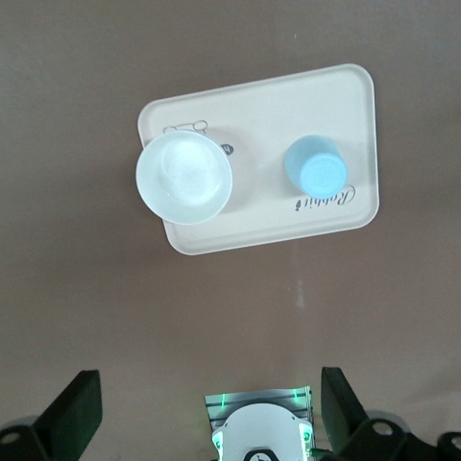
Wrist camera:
shift to point the fingers at the light blue cup located at (315, 167): Right 10 cm; up 12 cm.
fingertip plane to the light blue cup located at (315, 167): 27 cm.
